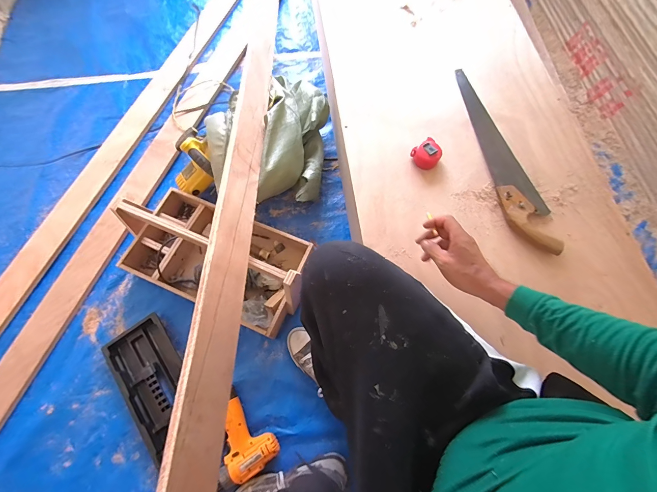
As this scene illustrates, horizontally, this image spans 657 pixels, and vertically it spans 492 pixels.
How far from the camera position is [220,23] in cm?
124.4

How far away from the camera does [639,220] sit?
0.896m

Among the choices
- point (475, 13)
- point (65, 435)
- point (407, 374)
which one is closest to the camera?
point (407, 374)

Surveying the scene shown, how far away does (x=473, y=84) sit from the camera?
83.4 cm

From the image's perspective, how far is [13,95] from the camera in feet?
3.581

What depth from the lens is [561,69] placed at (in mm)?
1123

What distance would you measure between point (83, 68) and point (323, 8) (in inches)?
37.65

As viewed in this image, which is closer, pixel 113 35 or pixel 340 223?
pixel 340 223

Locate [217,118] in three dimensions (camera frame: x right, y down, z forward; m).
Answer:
(-0.299, -0.344, 0.811)

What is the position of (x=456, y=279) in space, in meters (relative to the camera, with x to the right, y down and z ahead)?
(0.215, 0.056, 0.507)

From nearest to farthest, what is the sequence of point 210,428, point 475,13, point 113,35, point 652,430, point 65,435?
point 652,430 < point 210,428 < point 65,435 < point 475,13 < point 113,35

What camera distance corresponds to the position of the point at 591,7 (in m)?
1.039

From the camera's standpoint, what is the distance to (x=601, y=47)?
101.6 cm

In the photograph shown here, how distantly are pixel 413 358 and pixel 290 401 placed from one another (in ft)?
1.631

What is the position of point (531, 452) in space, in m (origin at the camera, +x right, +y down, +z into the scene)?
(0.211, 0.215, 0.314)

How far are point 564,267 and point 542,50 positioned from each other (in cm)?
98.3

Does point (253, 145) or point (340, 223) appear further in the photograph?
point (340, 223)

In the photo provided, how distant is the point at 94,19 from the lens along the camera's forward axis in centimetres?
122.0

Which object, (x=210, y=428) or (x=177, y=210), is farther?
(x=177, y=210)

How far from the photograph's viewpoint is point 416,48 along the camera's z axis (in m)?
0.896

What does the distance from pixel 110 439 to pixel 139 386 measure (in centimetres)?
13.0

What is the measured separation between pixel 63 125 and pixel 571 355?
4.987 ft

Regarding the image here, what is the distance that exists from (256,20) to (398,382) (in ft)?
4.546
